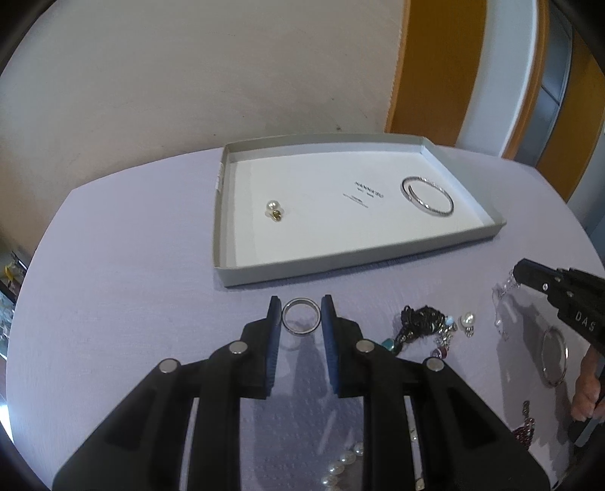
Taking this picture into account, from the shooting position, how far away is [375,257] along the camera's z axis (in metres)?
0.173

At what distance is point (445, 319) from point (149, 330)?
0.225 meters

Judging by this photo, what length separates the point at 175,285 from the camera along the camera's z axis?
6.68 inches

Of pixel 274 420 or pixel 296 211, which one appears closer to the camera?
pixel 274 420

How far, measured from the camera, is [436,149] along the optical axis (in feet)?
0.924

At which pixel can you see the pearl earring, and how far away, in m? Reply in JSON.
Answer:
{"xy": [273, 210], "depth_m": 0.213}

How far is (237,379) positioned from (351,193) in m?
0.217

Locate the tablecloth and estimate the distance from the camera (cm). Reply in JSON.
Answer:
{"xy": [132, 264], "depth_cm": 18.0}

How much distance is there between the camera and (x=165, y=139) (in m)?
0.294

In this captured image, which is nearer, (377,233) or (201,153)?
(377,233)

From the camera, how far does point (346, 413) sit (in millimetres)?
116

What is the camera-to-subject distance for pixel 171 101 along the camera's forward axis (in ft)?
0.819

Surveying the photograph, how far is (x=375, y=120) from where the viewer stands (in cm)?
33.1

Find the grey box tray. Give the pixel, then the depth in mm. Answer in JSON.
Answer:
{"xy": [227, 212], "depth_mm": 219}

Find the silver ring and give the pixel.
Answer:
[301, 315]

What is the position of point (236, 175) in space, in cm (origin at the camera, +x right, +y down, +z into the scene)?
(-7.7, -8.6, 25.9)

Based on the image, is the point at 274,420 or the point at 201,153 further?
the point at 201,153

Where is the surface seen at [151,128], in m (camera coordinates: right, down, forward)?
(-0.235, -0.187, 0.273)

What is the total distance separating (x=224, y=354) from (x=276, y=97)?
0.333 meters

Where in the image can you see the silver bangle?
[427,196]

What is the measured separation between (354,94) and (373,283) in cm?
28.8

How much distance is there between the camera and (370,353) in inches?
2.84
